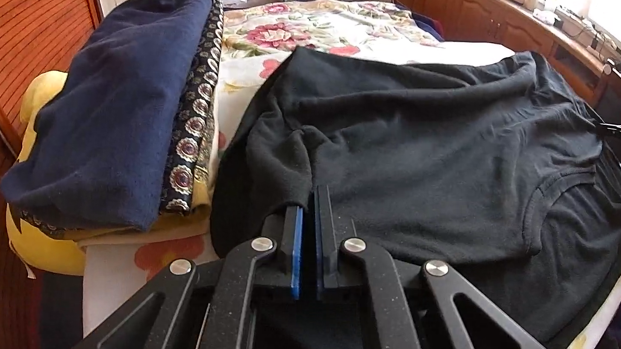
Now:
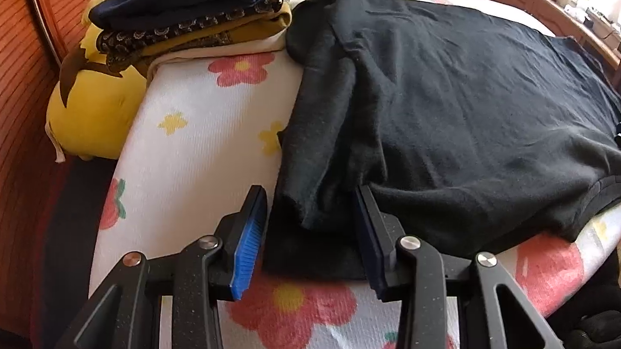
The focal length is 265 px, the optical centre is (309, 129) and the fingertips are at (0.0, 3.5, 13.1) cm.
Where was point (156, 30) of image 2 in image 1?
[65, 228]
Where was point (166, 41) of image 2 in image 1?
[83, 231]
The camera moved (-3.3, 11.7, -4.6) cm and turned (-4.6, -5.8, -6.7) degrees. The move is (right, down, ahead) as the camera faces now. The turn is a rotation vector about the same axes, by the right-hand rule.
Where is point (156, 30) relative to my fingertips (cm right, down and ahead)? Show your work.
Same point in image 1: (65, 228)
Lens distortion: too large to triangulate
Depth ≈ 17.8 cm
Right of the camera ≈ -12.4 cm
Down from the camera ≈ -8.1 cm
Offset = (right, down, depth) − fingertips = (-12.4, -8.1, 17.8) − (0.0, 3.5, 13.1) = (-12.4, -11.6, 4.7) cm
Would the fingertips close on that exact spot? no
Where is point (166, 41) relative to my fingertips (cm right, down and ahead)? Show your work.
Same point in image 1: (83, 231)
Lens distortion: too large to triangulate
Depth ≈ 19.1 cm
Right of the camera ≈ -12.0 cm
Down from the camera ≈ -7.5 cm
Offset = (right, down, depth) − fingertips = (-12.0, -7.5, 19.1) − (0.0, 3.5, 13.1) = (-12.0, -11.0, 6.0) cm
Would the fingertips close on that exact spot? no
